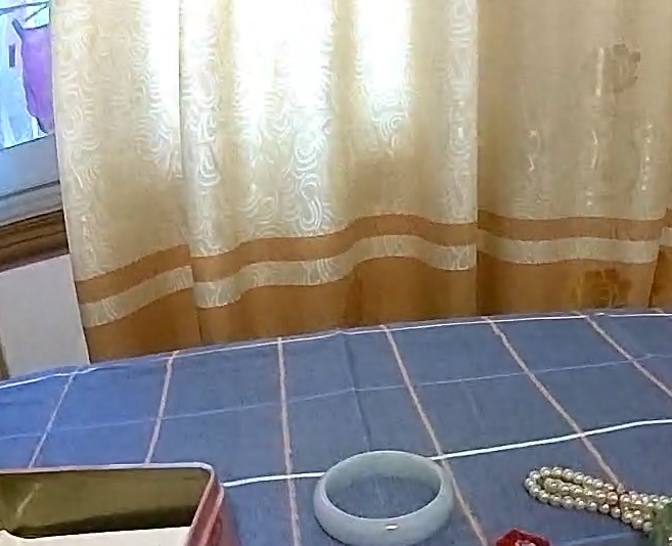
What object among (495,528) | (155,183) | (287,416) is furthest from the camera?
(155,183)

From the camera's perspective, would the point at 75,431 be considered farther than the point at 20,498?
Yes

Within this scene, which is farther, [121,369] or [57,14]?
[57,14]

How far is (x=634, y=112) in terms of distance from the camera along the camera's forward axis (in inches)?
32.31

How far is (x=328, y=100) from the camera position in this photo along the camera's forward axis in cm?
78.4

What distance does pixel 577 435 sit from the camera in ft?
1.17

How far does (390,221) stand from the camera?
90.9 centimetres

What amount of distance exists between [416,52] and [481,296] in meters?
0.37

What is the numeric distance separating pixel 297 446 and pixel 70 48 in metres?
0.62

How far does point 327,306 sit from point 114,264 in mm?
298

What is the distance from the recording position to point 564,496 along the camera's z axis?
11.66 inches

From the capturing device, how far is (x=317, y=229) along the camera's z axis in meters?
0.82

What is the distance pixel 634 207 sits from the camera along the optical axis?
84.8cm

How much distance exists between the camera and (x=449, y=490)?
295 millimetres

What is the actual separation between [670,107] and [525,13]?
249 millimetres

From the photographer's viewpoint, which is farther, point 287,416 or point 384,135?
point 384,135

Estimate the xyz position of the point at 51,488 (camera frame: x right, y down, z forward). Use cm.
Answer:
(-15.4, 9.9, 29.5)

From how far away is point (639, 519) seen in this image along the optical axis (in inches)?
10.62

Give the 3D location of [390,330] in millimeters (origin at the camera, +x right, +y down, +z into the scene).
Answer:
(45, 48, 521)

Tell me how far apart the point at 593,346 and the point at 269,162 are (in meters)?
0.48

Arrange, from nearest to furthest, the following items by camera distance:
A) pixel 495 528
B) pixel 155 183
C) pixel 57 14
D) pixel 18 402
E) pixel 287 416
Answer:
pixel 495 528 → pixel 287 416 → pixel 18 402 → pixel 57 14 → pixel 155 183

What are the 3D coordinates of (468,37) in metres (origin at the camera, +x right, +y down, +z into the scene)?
(0.151, -0.315, 0.770)

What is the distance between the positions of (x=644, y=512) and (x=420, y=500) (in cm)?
11.9
